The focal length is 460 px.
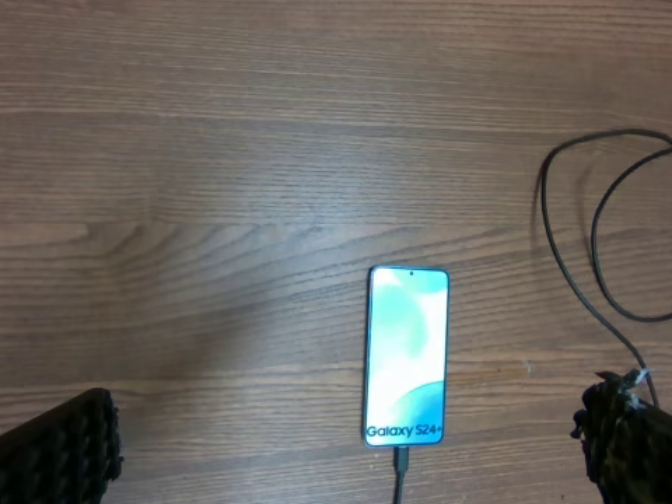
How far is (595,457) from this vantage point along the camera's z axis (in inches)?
3.47

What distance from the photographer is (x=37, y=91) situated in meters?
0.35

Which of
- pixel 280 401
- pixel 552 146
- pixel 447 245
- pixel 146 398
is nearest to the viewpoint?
pixel 146 398

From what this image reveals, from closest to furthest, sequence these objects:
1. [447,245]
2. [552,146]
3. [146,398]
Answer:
[146,398] → [447,245] → [552,146]

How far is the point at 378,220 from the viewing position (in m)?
0.41

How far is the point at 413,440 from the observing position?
1.318 feet

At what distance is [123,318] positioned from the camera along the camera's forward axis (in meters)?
0.36

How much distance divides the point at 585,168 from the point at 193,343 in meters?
0.42

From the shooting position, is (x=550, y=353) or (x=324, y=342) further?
(x=550, y=353)

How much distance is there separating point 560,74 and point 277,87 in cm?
29.3

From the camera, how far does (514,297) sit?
44.1 cm

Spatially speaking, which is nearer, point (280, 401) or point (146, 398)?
point (146, 398)

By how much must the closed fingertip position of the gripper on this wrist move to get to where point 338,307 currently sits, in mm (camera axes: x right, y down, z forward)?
(2, 15, 305)

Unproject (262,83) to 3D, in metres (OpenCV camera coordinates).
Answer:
(-0.064, -0.146, 0.393)

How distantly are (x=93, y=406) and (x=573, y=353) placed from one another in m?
0.47

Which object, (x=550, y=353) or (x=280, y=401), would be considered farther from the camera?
(x=550, y=353)

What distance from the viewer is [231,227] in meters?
0.38

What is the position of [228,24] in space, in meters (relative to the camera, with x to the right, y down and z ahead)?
(-0.092, -0.195, 0.389)

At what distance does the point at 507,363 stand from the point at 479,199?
0.526ft

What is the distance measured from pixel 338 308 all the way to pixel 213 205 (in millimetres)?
138

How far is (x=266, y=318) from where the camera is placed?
38.5 cm

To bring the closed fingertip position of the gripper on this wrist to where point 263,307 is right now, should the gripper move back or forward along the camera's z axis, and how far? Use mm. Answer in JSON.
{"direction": "forward", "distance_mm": 290}

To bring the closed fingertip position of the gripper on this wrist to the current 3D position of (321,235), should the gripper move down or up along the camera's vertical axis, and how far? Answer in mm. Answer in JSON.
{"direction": "up", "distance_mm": 48}

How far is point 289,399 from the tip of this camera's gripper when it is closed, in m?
0.31

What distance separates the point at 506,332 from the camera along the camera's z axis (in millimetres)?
438

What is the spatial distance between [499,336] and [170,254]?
309mm

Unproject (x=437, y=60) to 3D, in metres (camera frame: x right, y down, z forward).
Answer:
(0.097, -0.182, 0.433)
